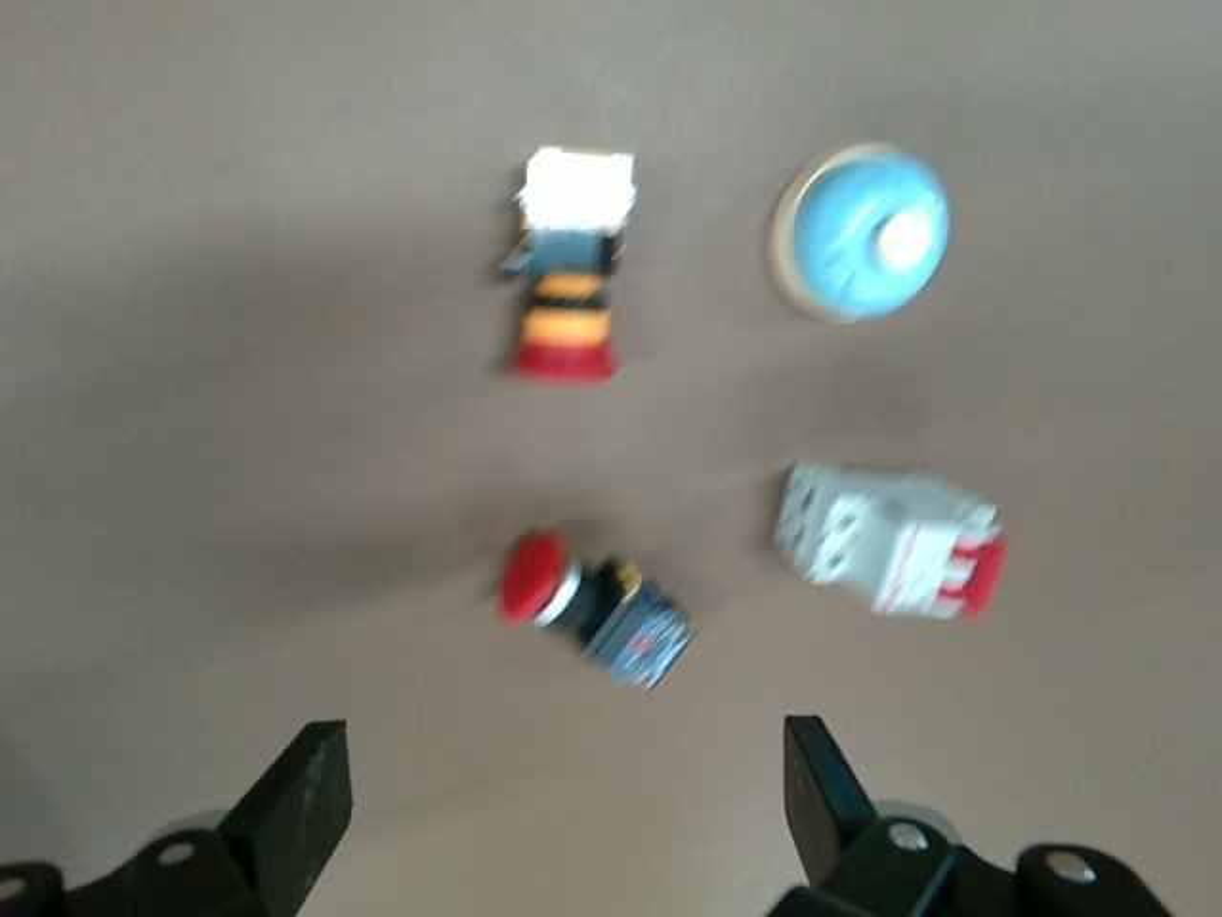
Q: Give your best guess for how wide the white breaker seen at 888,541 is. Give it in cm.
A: 9.3 centimetres
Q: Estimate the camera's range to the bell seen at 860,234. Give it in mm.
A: 267 millimetres
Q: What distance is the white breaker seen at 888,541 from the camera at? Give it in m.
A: 0.284 metres
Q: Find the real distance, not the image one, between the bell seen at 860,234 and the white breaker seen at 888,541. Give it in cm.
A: 11.6 centimetres
